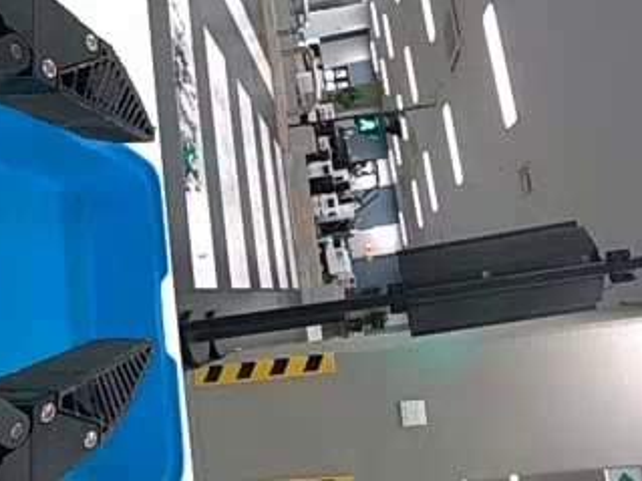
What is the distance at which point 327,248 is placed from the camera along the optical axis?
26.697 ft

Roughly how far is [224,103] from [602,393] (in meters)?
3.387

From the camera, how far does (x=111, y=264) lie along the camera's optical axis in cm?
43.3

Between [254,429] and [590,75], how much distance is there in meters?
3.127

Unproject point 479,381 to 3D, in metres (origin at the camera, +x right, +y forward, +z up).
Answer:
(0.808, 2.256, -0.719)

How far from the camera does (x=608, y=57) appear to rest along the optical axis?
2781 millimetres

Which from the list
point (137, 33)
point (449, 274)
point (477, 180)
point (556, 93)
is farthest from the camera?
point (477, 180)

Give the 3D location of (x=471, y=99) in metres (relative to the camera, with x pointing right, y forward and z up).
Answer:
(1.883, 5.512, 1.766)

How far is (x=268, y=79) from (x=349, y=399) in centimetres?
530.2

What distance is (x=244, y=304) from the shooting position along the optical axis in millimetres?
3628

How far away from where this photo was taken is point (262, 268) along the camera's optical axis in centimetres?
431.2

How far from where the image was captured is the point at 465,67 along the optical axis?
18.232 feet

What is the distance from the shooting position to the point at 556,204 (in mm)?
3722

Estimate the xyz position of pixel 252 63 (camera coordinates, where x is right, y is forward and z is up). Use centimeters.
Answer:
(-86.1, 542.6, 222.5)

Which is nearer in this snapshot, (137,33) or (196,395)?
(137,33)

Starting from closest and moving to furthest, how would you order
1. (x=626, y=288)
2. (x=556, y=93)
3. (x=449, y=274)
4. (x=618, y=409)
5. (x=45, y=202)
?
(x=45, y=202)
(x=449, y=274)
(x=618, y=409)
(x=626, y=288)
(x=556, y=93)

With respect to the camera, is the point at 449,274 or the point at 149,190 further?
the point at 449,274

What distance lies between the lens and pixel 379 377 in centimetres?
231.4

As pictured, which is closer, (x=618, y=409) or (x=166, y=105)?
(x=618, y=409)

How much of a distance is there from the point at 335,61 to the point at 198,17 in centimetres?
464.0

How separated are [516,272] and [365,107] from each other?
6.206 m

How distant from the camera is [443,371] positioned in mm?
2282

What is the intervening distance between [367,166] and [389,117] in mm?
1010
